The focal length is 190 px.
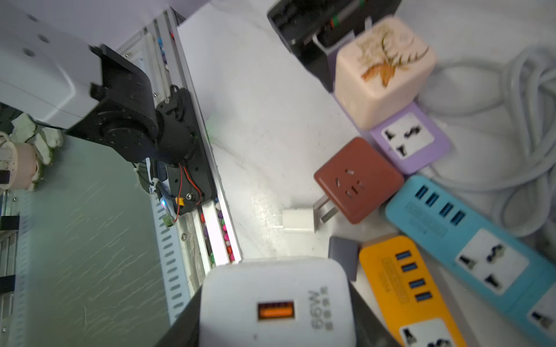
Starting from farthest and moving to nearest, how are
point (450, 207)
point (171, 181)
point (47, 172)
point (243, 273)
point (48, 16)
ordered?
point (47, 172)
point (48, 16)
point (171, 181)
point (450, 207)
point (243, 273)

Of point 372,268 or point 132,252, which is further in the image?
point 132,252

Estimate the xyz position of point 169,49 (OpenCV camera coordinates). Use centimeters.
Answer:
(-21.3, -22.9, 39.3)

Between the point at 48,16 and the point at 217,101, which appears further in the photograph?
the point at 48,16

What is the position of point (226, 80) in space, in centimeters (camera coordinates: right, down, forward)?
(-8.2, -14.1, 32.6)

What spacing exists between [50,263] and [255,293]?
21.69 inches

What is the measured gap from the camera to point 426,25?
0.774 feet

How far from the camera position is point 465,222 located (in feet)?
0.54

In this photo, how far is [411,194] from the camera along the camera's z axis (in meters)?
0.18

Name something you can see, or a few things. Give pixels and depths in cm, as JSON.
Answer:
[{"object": "orange power strip", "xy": [388, 276], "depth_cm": 17.4}]

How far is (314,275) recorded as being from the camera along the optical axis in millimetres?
66

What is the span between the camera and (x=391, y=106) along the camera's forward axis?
6.81 inches

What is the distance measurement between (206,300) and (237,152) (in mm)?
235

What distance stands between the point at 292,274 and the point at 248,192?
208 mm

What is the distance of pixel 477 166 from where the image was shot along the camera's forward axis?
193 millimetres

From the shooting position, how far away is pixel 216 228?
278mm

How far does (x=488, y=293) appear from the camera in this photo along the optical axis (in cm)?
15.1

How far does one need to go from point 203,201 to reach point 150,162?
0.14 m
